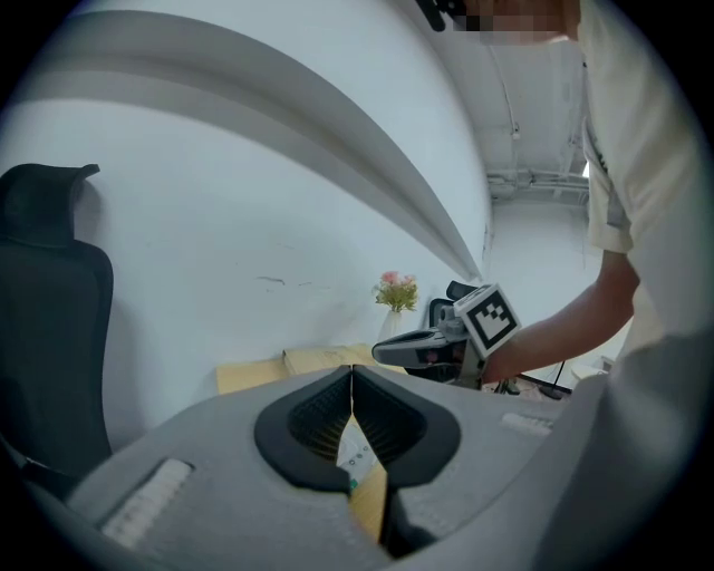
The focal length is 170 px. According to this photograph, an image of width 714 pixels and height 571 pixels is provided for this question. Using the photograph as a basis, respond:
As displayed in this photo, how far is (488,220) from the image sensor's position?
217.4cm

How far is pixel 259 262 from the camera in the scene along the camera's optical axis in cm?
41.3

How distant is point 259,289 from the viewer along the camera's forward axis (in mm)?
426

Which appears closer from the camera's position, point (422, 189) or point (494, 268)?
point (422, 189)

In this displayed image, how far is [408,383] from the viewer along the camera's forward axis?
73mm

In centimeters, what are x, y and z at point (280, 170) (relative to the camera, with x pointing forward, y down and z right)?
(39.2, -31.3, -20.1)

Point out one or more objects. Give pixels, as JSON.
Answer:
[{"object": "pack", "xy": [357, 451]}]

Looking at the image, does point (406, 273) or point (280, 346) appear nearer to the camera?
point (280, 346)

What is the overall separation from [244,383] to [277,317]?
203 millimetres

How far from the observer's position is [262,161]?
0.354m

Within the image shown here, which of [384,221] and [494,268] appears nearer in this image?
[384,221]

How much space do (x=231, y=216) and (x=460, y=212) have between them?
4.079 feet

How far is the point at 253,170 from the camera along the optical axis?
1.136 ft

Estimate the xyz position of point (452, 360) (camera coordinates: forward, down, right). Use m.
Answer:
(0.189, 0.101, 0.128)

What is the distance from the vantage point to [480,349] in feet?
0.520

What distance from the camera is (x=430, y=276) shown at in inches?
45.95

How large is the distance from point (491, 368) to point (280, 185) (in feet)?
1.950

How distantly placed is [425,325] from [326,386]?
1.381 m
